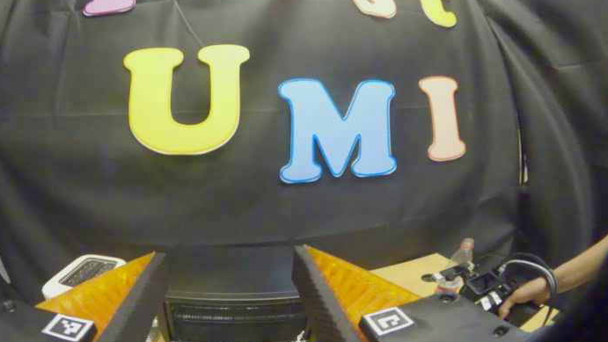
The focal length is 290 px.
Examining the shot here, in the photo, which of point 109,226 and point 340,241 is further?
point 340,241

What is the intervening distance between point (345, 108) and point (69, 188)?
0.830 meters

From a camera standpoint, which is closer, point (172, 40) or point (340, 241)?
point (172, 40)

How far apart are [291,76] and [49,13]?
83.5 centimetres

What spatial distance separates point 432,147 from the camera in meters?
0.874

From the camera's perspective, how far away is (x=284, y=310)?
0.517m

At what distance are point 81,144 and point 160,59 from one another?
353 millimetres

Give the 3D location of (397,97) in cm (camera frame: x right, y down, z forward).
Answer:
(30.1, -24.1, 81.9)

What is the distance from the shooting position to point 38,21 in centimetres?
45.6

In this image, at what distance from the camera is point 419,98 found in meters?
0.842

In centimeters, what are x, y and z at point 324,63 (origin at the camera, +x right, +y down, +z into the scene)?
(7.1, -33.9, 75.1)

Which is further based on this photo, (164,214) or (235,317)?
(164,214)

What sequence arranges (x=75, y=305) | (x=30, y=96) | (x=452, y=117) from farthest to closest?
(x=452, y=117), (x=30, y=96), (x=75, y=305)

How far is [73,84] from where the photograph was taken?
0.548 metres

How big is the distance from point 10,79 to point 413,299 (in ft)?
3.318

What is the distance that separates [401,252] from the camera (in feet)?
2.929

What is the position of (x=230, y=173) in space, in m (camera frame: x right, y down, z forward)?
(-0.187, 0.009, 0.710)

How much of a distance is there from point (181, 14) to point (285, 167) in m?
0.586

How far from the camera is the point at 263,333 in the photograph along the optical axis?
0.507 meters

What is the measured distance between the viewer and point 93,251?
25.20 inches

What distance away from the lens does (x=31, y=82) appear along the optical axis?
0.480 m

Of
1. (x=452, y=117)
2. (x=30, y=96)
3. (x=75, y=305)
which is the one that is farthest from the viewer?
(x=452, y=117)

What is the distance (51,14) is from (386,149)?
1.181 meters
